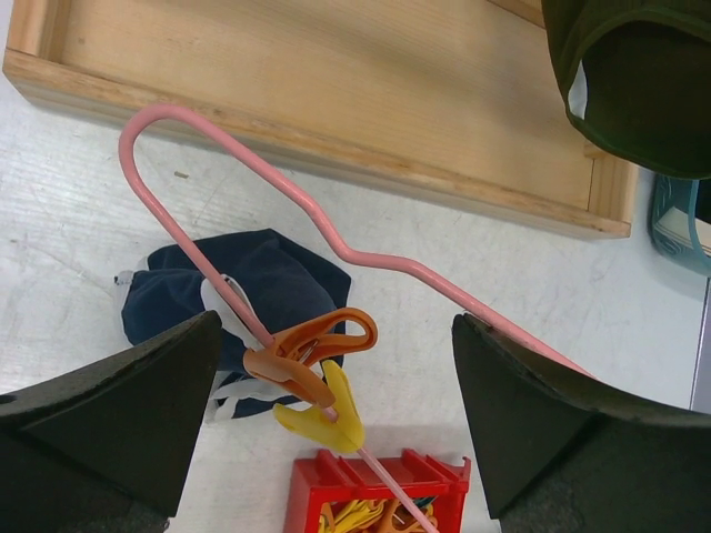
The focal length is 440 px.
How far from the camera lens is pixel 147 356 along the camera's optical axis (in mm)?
101

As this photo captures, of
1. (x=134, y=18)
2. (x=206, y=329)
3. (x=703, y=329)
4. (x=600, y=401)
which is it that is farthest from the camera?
(x=703, y=329)

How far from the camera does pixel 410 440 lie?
0.432 metres

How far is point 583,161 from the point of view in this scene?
51.2cm

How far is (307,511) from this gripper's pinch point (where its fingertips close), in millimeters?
225

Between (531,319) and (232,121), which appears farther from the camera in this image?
(531,319)

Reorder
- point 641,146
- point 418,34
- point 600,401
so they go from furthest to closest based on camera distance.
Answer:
point 418,34, point 641,146, point 600,401

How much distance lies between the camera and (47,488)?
0.219 ft

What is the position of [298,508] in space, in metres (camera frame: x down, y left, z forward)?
(0.186, 0.043, 0.341)

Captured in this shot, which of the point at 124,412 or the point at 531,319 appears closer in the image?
the point at 124,412

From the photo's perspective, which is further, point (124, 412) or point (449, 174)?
point (449, 174)

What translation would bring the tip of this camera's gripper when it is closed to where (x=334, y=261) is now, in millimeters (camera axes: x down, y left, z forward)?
(-26, 12, 247)

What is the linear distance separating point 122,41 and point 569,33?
1.083 ft

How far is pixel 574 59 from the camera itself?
31.2 cm

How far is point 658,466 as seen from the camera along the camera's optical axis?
51mm

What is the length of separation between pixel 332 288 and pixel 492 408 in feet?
0.900

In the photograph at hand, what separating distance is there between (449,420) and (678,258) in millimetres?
394

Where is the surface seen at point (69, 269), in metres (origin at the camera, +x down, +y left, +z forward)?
(-0.002, 0.207, 0.316)

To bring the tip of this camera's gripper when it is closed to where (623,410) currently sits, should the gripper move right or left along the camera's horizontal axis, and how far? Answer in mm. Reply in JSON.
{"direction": "right", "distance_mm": 48}

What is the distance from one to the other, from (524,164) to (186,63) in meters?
0.350

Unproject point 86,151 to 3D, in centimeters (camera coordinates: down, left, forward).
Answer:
(-8.8, 19.7, 31.8)

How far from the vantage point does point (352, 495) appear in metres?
0.322

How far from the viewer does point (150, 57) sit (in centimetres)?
33.0

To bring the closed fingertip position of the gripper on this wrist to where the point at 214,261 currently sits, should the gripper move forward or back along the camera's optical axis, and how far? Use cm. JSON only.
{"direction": "forward", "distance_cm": 18.3}

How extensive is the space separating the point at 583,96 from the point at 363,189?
0.632 ft

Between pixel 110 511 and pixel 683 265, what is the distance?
71.5cm

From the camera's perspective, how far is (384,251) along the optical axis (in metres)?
0.416
